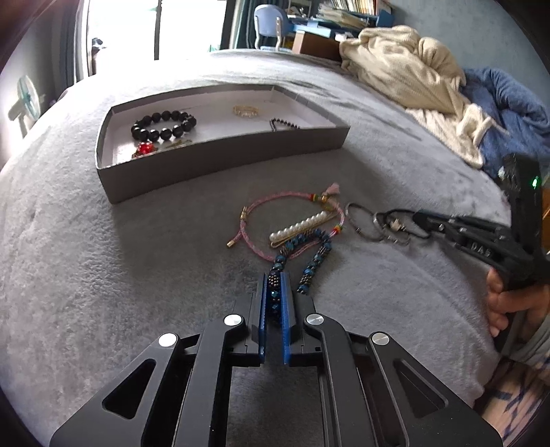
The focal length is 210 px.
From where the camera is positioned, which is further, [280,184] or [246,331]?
[280,184]

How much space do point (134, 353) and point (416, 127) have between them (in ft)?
2.88

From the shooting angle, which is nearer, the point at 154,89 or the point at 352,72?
the point at 154,89

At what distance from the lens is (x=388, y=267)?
0.15m

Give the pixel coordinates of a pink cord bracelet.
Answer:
(292, 198)

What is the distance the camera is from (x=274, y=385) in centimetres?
8.3

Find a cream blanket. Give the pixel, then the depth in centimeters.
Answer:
(406, 76), 63.3 centimeters

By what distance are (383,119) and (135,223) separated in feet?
1.87

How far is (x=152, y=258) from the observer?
120 mm

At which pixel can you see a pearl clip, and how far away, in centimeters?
(299, 227), 15.7 centimeters

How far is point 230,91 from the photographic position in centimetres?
30.0

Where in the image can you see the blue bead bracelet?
[315, 261]

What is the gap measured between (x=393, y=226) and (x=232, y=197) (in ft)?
0.51

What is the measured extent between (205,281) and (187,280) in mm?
11

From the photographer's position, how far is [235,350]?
65 mm

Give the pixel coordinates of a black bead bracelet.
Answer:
[163,126]

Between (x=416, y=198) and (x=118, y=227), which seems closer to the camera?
(x=118, y=227)

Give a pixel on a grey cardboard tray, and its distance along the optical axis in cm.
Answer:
(223, 156), 17.8 cm

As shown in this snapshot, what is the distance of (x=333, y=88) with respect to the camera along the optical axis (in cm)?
58.2

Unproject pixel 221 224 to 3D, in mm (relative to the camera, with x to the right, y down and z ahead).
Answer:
(-39, -2, 150)

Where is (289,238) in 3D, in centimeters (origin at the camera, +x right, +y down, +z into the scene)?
(1.0, 0.8, 15.0)

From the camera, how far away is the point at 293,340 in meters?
0.07

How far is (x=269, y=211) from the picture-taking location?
0.549 ft
